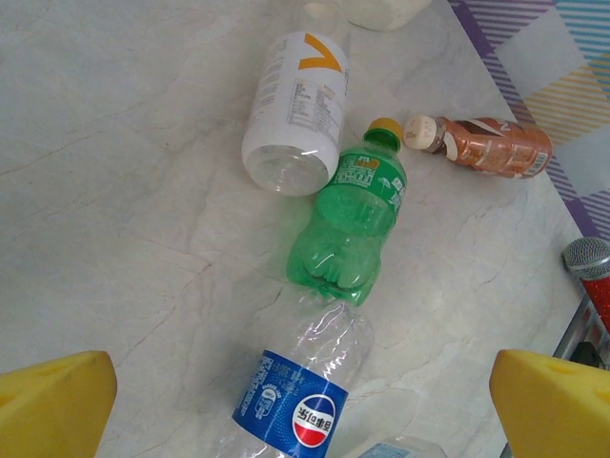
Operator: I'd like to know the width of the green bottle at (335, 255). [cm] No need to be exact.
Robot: approximately 6 cm
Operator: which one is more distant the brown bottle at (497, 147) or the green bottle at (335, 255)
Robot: the brown bottle
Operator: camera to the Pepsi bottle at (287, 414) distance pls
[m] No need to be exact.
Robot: approximately 0.19 m
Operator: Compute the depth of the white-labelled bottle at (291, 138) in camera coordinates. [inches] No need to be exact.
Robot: approximately 9 in
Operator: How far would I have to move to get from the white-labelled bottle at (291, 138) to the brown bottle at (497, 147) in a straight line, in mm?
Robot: approximately 251 mm
